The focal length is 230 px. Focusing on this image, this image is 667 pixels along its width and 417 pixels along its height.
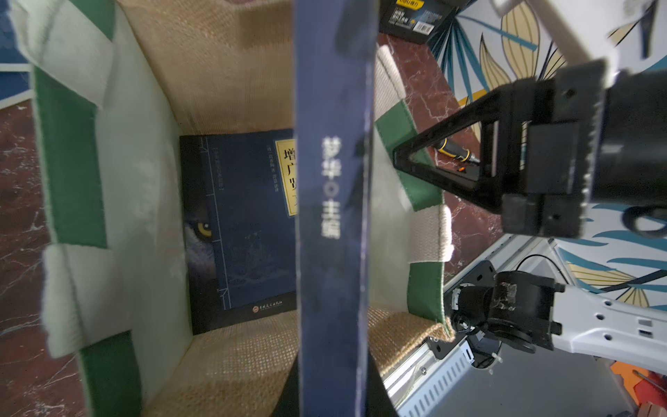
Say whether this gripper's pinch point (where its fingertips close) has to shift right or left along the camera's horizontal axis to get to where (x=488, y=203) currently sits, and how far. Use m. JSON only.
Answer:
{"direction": "right", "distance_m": 0.090}

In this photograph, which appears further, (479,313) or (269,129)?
(479,313)

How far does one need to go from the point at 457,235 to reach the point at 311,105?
19.24 inches

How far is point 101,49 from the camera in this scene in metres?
0.13

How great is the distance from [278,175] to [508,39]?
54.8 centimetres

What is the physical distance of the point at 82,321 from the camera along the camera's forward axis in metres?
0.10

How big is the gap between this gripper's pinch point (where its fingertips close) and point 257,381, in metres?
0.08

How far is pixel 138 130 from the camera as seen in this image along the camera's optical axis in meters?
0.17

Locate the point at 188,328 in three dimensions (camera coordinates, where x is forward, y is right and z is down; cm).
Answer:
(22.5, -14.0, 11.0)

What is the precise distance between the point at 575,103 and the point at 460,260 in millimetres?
414

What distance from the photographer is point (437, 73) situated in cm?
55.2

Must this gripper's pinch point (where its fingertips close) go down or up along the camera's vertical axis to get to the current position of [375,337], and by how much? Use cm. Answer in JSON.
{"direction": "down", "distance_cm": 2.9}

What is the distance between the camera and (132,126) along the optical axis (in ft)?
0.52

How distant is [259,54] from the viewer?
0.18 meters

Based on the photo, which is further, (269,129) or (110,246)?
(269,129)

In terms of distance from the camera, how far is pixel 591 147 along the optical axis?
0.09 meters

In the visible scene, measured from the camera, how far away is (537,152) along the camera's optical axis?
97mm

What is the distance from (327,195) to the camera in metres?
0.05

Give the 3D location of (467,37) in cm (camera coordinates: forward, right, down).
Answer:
(54.2, 31.3, -37.0)

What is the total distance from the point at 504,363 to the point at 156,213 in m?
0.57

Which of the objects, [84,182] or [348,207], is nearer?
[348,207]

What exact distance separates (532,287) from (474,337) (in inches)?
5.96

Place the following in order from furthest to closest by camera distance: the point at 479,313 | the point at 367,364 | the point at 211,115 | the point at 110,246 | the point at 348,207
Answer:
the point at 479,313, the point at 211,115, the point at 110,246, the point at 367,364, the point at 348,207

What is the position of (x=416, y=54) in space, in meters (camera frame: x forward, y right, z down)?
(0.541, 0.193, -0.333)

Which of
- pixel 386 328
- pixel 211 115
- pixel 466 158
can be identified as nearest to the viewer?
pixel 386 328

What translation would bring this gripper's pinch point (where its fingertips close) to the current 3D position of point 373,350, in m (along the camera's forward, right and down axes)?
(0.045, 0.024, 0.030)

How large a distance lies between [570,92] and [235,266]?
0.905ft
